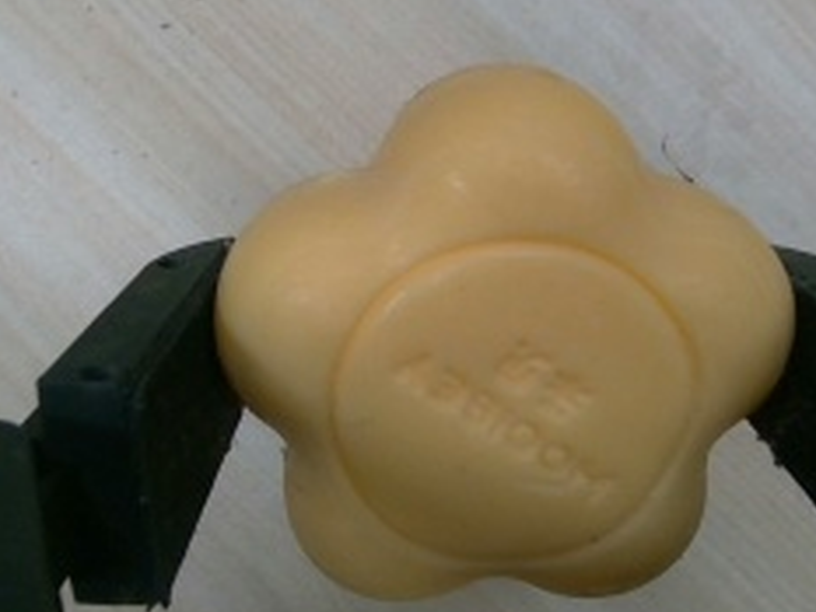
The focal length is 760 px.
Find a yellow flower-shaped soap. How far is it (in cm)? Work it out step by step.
Position in the image: (509, 312)
Opposite edges: (284, 192), (695, 524)
Span in the image = √((695 − 284)² + (524 − 192)²) = 528 px
Real span ≈ 5.3 cm
Distance = focal length × real span ÷ span in the image = 760 × 5.3 ÷ 528 = 7.6 cm
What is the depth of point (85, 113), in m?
0.159
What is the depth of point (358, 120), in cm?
15.9
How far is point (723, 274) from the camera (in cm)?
7.6
